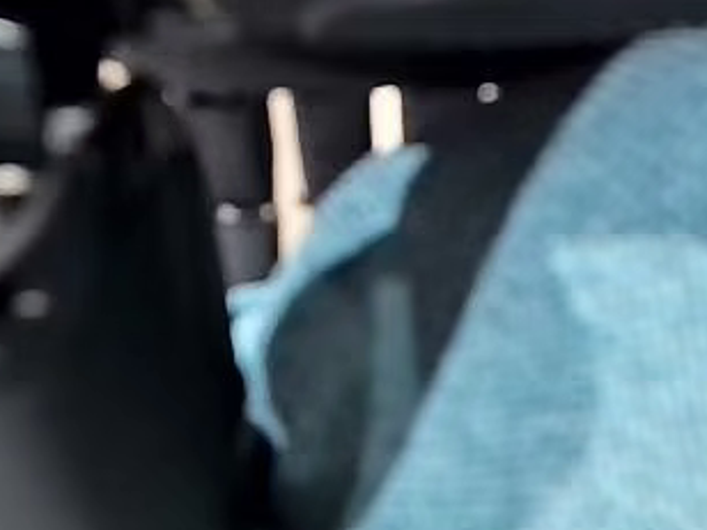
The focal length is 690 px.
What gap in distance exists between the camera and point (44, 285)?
6.5 cm

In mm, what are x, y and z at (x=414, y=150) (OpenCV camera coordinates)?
(7, -14, 81)

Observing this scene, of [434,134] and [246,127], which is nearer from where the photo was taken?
[434,134]

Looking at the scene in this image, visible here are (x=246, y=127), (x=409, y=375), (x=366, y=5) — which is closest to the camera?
(x=366, y=5)

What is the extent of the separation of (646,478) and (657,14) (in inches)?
1.72

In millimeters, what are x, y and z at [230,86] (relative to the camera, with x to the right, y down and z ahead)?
(-14, -21, 80)

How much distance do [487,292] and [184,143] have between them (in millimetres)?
37

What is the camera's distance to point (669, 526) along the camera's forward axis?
66mm

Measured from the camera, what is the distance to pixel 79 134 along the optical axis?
0.066 meters

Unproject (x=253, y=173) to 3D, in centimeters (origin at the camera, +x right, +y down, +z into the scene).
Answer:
(-2.0, -1.9, 14.6)

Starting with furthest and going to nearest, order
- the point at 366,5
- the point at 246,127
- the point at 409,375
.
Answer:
1. the point at 246,127
2. the point at 409,375
3. the point at 366,5

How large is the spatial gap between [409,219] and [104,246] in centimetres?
3.2

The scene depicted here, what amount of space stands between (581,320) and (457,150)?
0.077ft

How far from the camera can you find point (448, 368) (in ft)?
0.252

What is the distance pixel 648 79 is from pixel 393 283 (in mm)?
36

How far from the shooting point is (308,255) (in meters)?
0.093

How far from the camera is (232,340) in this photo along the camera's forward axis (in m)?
0.093

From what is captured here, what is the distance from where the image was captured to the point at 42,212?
2.53 inches

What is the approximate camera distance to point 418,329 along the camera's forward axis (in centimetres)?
7.9

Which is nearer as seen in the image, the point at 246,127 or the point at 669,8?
the point at 669,8

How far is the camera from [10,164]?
0.067 metres

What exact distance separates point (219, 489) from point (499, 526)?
0.035 metres

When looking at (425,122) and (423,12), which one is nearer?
(423,12)
